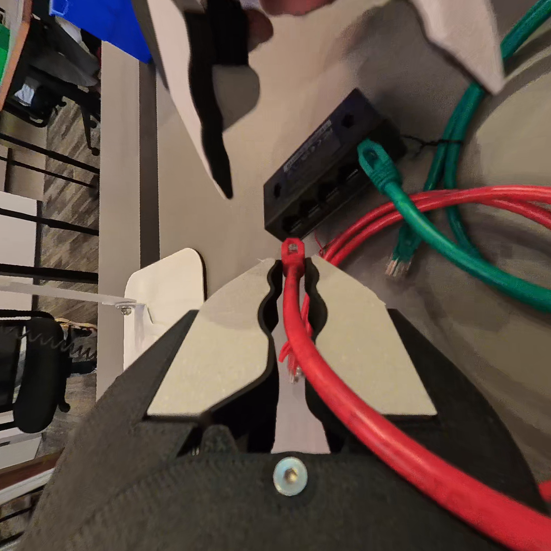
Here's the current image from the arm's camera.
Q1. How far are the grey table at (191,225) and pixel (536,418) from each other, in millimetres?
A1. They're about 294 mm apart.

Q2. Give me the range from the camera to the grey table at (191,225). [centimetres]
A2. That's 29.6 cm.

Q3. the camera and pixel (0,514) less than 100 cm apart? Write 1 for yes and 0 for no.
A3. 0

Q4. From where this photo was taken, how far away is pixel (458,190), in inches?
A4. It's about 4.9 in away.

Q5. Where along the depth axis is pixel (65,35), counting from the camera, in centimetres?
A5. Roughly 222.8 cm.

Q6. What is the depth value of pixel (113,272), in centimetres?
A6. It's about 41.5 cm away.

